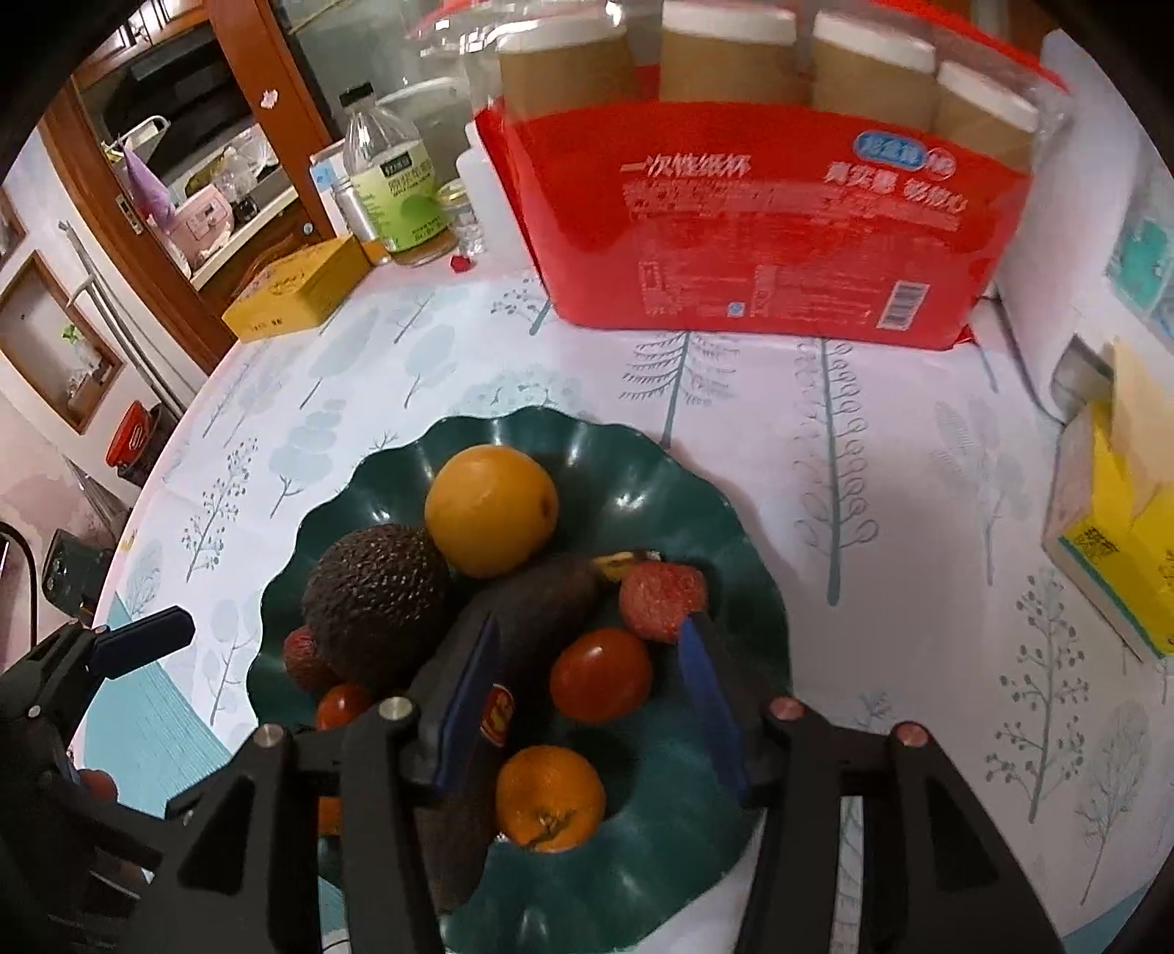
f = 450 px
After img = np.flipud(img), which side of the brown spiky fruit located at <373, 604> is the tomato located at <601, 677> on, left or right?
right
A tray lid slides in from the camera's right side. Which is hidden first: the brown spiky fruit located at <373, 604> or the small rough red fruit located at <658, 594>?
the small rough red fruit
